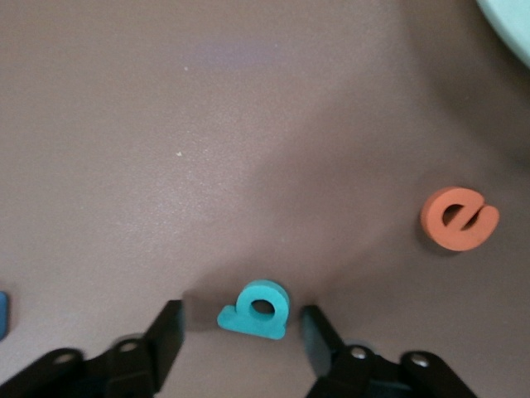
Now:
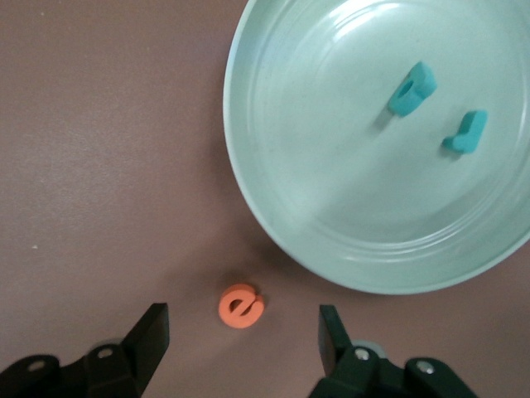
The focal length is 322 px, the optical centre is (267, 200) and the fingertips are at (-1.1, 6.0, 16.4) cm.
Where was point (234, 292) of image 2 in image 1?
[450, 193]
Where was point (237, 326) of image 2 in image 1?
[456, 247]
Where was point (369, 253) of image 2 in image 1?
out of view
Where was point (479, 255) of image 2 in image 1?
out of view
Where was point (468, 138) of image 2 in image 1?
out of view
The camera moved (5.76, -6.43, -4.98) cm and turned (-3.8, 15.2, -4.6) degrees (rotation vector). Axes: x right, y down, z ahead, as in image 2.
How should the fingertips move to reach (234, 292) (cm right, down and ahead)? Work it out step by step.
Same point in image 1: (450, 193)
Lens distortion: small
With the camera's turn undone = (450, 193) rotated by (3.8, -15.2, 4.6) degrees = (351, 183)
Shift in x = 351 − 234 = 117 px
Pixels from centre = 351 − 267 = 84 px
Depth = (focal length × move right − pixels from centre × move ahead) ÷ shift = (322 × 5.76 − 84 × (-4.98)) ÷ 117 = (1854.72 − (-418.32)) ÷ 117 = 2273.04 ÷ 117 = 19.4 cm
Right of the camera = (x − centre x) × depth ÷ focal length = (234 − 267) × 19.4 ÷ 322 = -2.0 cm
Down from the camera = (y − centre y) × depth ÷ focal length = (292 − 200) × 19.4 ÷ 322 = 5.5 cm
From the fingertips = (right, down, depth) − fingertips = (-2.0, 5.5, 19.4) − (-1.1, 6.0, 16.4) = (-0.9, -0.5, 3.0) cm
Is that point where the fingertips would close? no
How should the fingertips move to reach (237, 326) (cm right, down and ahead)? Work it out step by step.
Same point in image 1: (456, 247)
Lens distortion: small
With the camera's turn undone = (456, 247) rotated by (3.8, -15.2, 4.6) degrees = (351, 232)
Shift in x = 351 − 237 = 114 px
Pixels from centre = 351 − 267 = 84 px
Depth = (focal length × move right − pixels from centre × move ahead) ÷ shift = (322 × 5.76 − 84 × (-4.98)) ÷ 114 = (1854.72 − (-418.32)) ÷ 114 = 2273.04 ÷ 114 = 19.9 cm
Right of the camera = (x − centre x) × depth ÷ focal length = (237 − 267) × 19.9 ÷ 322 = -1.9 cm
Down from the camera = (y − centre y) × depth ÷ focal length = (326 − 200) × 19.9 ÷ 322 = 7.8 cm
From the fingertips = (right, down, depth) − fingertips = (-1.9, 7.8, 19.9) − (-1.1, 6.0, 16.4) = (-0.8, 1.8, 3.5) cm
Is that point where the fingertips would close? no
